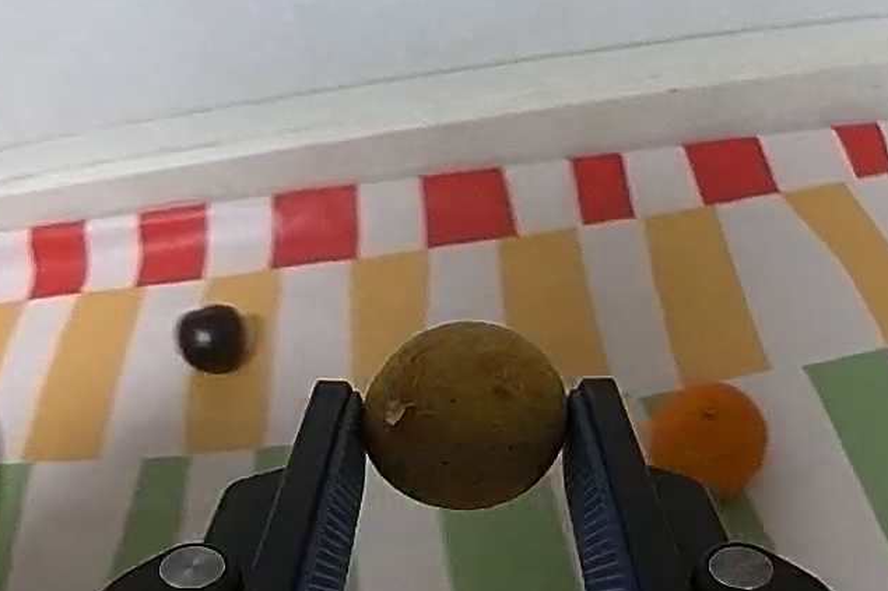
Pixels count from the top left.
Is the pixel column number of the orange at (x=711, y=433) higher than that of the image's centre column?
Yes
Seen from the reverse side of a transparent slide of this photo, which side of the orange at (x=711, y=433) is the dull yellow-green fruit at (x=469, y=408) on: right or left?
Right
Would an on-camera flash light the orange at (x=711, y=433) more strongly than the dull yellow-green fruit at (x=469, y=408)?
No
